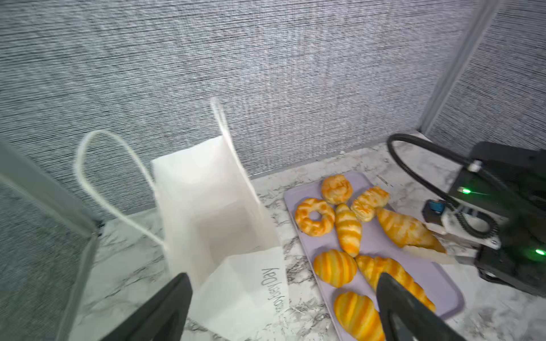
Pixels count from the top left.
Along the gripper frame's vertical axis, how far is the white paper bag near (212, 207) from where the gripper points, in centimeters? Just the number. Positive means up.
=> -13.0
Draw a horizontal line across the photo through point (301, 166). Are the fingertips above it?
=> no
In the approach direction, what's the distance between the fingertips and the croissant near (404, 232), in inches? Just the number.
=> 9.7
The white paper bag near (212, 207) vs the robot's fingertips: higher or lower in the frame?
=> higher
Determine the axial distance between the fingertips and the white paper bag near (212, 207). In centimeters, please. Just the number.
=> 24.3
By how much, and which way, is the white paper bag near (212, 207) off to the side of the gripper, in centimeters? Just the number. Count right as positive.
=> -12.8
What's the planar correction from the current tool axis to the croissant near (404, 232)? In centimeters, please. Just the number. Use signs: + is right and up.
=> (+26.7, -19.6)
